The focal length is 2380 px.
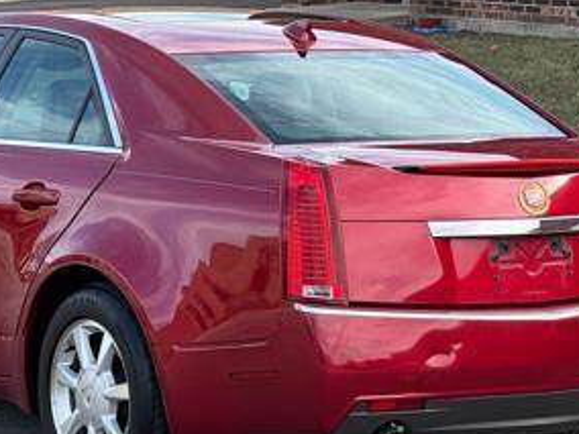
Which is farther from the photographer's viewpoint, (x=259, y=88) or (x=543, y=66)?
(x=543, y=66)

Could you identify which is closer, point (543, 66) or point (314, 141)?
point (314, 141)

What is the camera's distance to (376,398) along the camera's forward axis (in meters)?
6.86

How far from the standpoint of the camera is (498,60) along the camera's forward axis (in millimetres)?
19997

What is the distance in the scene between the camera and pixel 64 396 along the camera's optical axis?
7.62 metres

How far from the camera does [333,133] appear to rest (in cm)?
752

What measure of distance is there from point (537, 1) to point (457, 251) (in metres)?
15.5

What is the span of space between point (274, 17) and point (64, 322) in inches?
63.7

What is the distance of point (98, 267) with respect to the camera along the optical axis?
24.2 ft

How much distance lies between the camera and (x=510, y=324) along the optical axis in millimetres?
6958

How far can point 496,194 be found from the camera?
23.1 feet

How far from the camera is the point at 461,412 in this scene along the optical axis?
22.8 ft

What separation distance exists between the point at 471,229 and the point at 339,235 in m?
0.40

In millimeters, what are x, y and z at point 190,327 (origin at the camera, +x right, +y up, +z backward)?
(-294, -328, -7073)

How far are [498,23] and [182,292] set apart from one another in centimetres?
1592

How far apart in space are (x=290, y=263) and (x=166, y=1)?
21000 mm

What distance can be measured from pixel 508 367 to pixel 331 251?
62 centimetres

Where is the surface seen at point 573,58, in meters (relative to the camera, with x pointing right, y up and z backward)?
(2.36, 1.32, -19.83)

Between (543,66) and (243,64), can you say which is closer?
(243,64)

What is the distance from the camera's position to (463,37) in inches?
876

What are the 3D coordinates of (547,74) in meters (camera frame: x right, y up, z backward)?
(2.03, 1.12, -18.79)
